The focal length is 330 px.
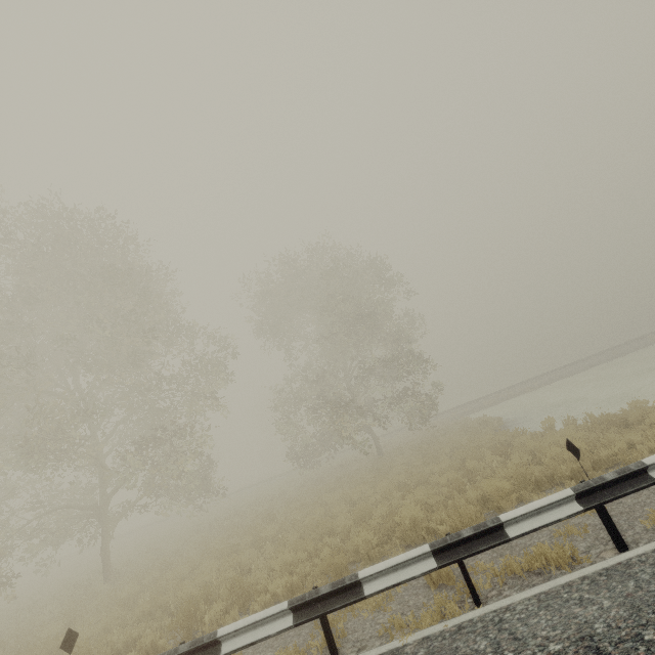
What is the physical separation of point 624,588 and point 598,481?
1182 millimetres

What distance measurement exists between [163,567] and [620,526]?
1575 centimetres

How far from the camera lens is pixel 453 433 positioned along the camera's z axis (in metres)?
19.6

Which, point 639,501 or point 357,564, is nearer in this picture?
point 639,501

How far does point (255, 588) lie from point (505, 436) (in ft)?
33.6

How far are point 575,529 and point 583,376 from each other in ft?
112

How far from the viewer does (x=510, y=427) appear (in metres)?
17.6

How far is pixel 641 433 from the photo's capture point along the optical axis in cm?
766

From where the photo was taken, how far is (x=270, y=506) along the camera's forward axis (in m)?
17.5

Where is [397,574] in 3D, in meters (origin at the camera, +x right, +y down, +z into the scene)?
(0.91, 3.23, 4.27)

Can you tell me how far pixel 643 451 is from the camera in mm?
6762

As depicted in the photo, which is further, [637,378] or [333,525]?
[637,378]

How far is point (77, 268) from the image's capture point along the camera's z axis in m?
17.1

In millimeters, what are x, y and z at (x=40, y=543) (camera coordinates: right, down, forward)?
(-13642, 10286, 15562)

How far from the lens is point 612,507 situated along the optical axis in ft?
18.0

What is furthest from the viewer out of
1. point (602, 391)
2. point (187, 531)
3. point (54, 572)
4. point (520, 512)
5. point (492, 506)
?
point (54, 572)

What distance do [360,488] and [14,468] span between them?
534 inches

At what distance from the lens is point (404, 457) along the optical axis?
1809 centimetres

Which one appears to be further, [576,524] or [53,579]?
[53,579]

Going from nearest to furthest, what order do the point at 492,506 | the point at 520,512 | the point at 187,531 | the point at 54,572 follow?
the point at 520,512 < the point at 492,506 < the point at 187,531 < the point at 54,572

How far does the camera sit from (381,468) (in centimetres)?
1598

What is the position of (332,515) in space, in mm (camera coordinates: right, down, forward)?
(160, 6523, 11375)
